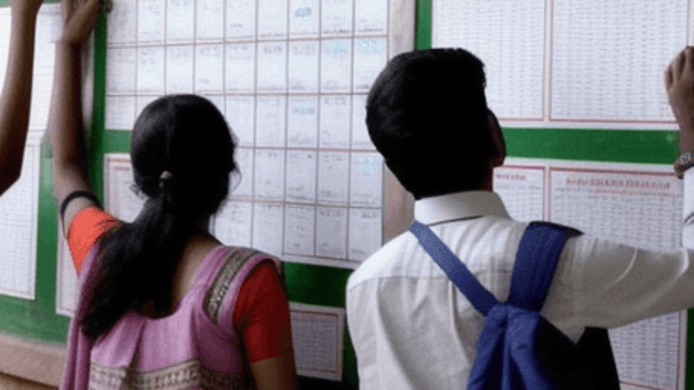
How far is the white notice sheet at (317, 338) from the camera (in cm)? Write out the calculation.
Opposite edges: (317, 306), (317, 379)
Actual size ≈ 15.3 cm
Size in the image = 379 − 306 = 73 px
Focal length ≈ 960 px
Depth = focal length × actual size / size in the image = 960 × 15.3 / 73 = 201.2 cm
